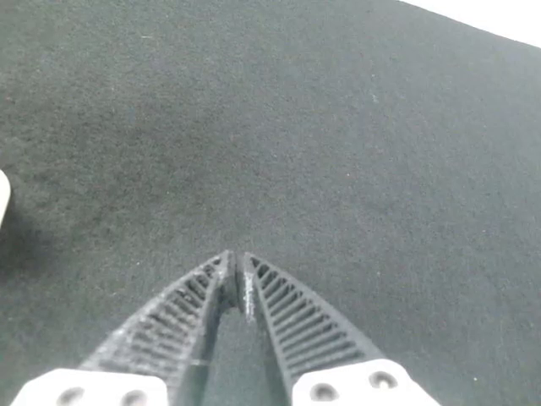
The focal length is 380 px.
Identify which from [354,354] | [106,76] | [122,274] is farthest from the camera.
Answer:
[106,76]

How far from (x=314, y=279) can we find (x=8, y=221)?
14.7cm

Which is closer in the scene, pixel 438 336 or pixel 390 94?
pixel 438 336

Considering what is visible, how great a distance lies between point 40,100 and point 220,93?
0.332 ft

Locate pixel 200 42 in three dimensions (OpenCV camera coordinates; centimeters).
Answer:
(-5.6, -11.3, 27.0)

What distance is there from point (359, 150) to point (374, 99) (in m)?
0.06

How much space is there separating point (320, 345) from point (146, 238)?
0.12 metres

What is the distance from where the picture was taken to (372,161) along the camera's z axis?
0.27 m

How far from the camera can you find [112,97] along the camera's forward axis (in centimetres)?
21.9

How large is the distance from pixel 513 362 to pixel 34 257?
0.862 ft

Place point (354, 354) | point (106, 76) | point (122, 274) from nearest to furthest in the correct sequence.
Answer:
point (354, 354), point (122, 274), point (106, 76)

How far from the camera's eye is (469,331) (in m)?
0.23

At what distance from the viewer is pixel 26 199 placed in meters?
0.17

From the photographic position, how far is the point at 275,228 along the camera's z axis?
0.21 m

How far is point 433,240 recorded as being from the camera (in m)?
0.25

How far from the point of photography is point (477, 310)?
0.24 meters

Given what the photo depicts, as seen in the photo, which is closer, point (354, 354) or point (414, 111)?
point (354, 354)

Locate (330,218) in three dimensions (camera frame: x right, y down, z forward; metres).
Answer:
(0.031, 0.009, 0.232)

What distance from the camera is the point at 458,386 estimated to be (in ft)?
0.68

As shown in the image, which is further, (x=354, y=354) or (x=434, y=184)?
(x=434, y=184)

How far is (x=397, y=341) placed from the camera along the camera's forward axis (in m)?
0.21

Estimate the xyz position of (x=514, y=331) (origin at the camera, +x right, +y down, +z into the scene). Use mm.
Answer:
(147, 81, 240)

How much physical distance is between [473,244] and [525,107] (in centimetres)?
19.0
